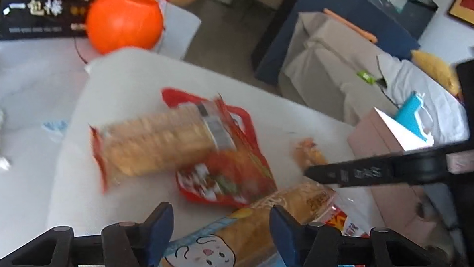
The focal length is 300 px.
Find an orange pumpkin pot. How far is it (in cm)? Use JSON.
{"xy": [122, 18], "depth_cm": 47.4}
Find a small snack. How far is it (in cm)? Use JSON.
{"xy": [167, 141], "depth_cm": 18.7}
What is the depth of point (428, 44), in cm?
170.2
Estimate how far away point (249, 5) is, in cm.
336.2
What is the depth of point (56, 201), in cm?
17.0
